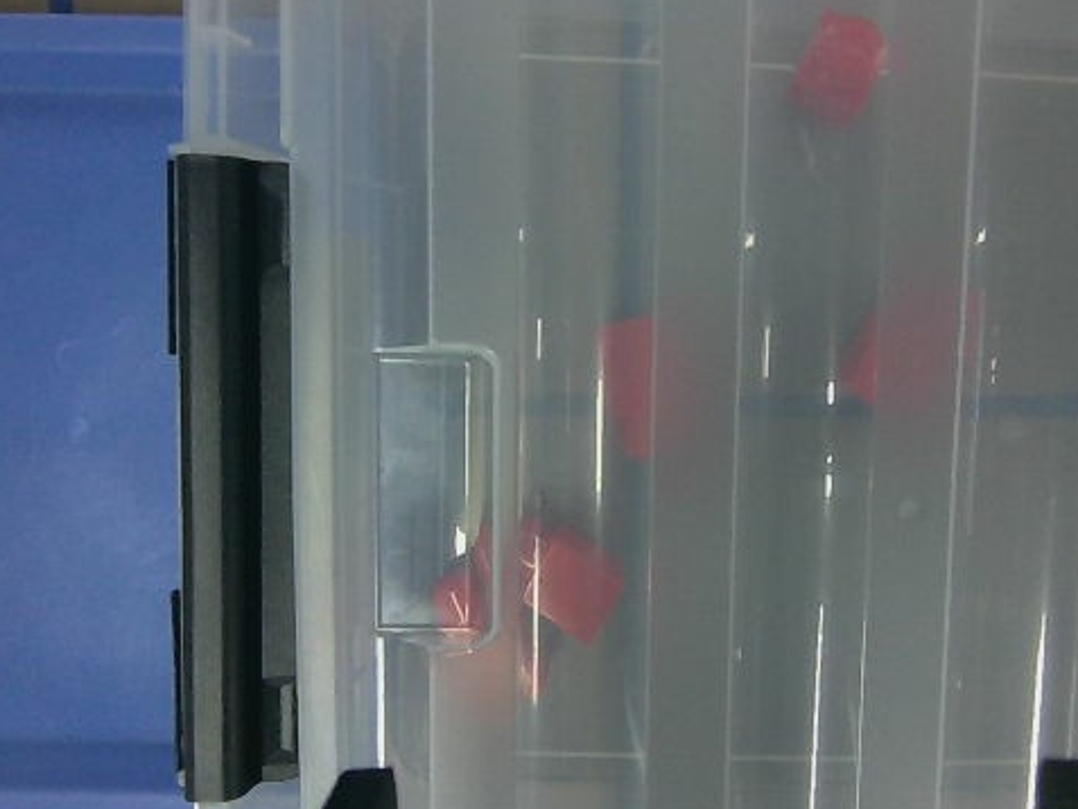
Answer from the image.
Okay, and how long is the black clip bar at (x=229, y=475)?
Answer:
17.6 cm
